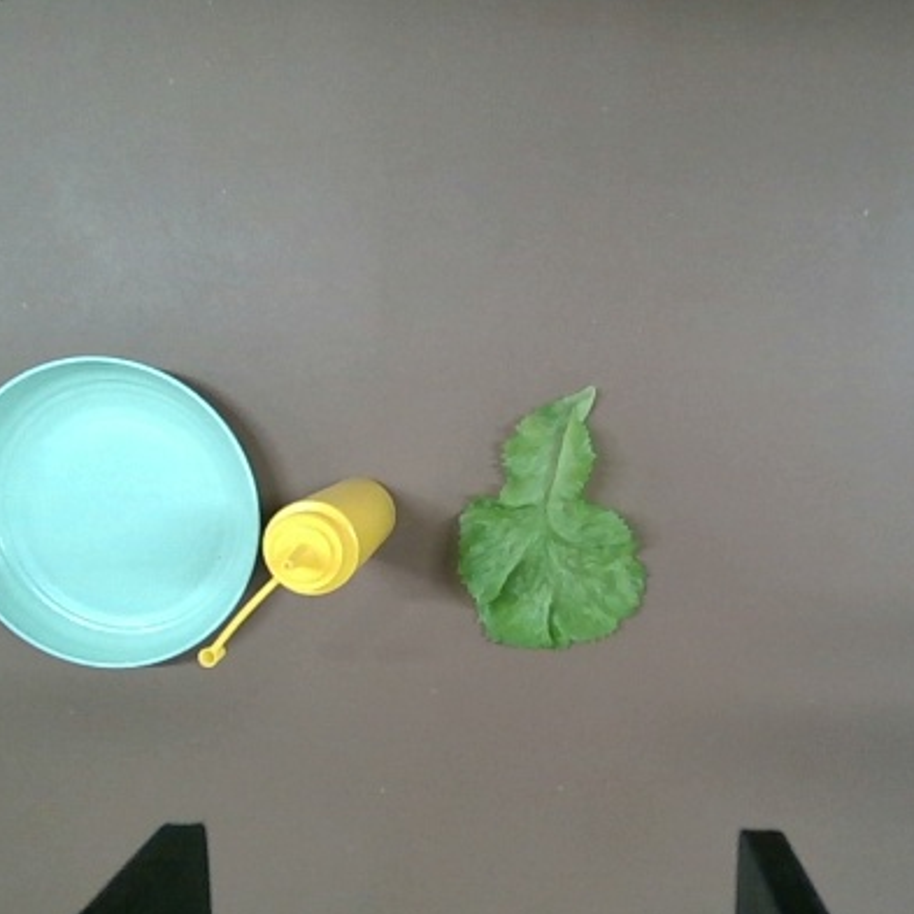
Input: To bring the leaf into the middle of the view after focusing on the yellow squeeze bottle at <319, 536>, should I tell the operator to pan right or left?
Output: Right
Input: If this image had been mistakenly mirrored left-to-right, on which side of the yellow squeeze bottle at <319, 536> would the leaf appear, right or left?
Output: Left
